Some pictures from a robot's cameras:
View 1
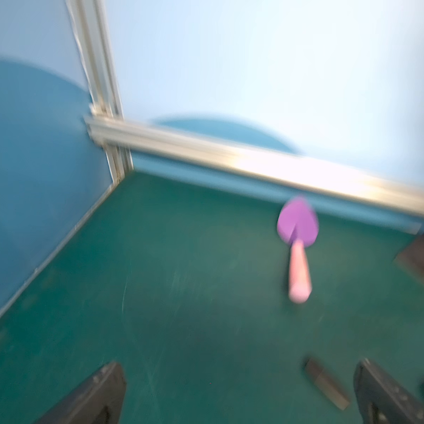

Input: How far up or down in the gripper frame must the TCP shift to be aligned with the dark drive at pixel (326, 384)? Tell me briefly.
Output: Just 169 millimeters down.
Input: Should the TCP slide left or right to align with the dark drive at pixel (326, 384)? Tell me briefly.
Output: Confirmed: right.
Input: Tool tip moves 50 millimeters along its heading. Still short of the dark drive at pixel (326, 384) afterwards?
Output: Yes.
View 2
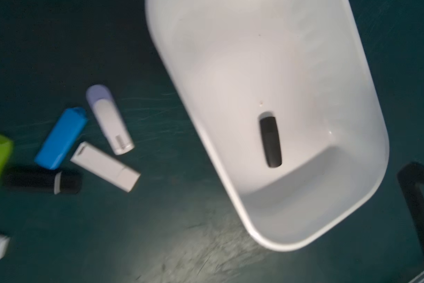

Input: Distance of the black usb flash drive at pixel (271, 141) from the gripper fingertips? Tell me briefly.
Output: About 177 millimeters straight-line.
